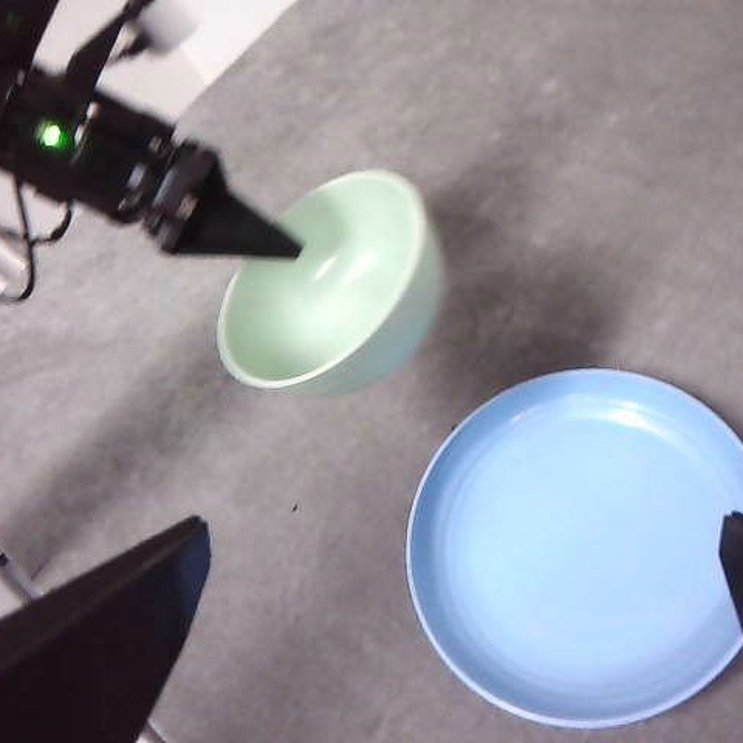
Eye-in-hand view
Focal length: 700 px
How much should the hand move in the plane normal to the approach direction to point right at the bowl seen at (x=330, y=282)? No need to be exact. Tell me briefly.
Go 83 mm left and 33 mm down.
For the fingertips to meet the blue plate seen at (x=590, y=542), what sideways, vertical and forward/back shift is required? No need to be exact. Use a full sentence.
To bring the fingertips to the blue plate seen at (x=590, y=542), the gripper must move 72 mm right, 164 mm down and 231 mm forward.
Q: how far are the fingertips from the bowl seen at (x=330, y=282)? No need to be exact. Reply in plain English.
Distance from the fingertips to the bowl seen at (x=330, y=282): 327 mm.
